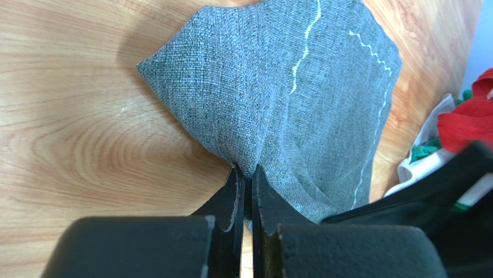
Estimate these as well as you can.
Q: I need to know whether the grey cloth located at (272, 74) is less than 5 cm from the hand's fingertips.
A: no
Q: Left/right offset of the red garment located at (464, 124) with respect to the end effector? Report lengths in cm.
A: 32.2 cm to the right to line up with the red garment.
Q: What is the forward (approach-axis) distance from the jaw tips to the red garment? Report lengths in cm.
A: 17.9 cm in the pointing direction.
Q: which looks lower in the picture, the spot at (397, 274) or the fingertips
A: In the picture, the spot at (397, 274) appears lower than the fingertips.
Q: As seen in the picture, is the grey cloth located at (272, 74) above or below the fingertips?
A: The grey cloth located at (272, 74) appears above the fingertips in the picture.
